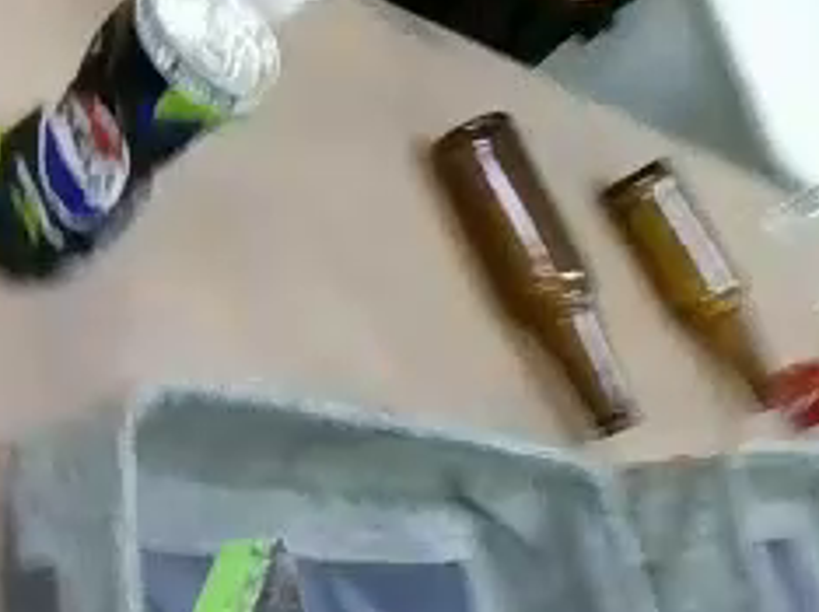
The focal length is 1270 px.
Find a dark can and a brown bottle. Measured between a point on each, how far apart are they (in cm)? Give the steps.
Dark can: pixel (180, 57), depth ≈ 39.3 cm
Brown bottle: pixel (481, 162), depth ≈ 69.8 cm
Gap in the image plane ≈ 11.2 cm
Depth gap = 69.8 - 39.3 = 30.5 cm
Distance = sqrt(gap in the image plane^2 + depth gap^2) = sqrt(11.2^2 + 30.5^2) = 32.5 cm
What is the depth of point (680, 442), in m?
0.793
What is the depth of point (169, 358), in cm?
51.0
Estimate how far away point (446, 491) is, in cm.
55.4
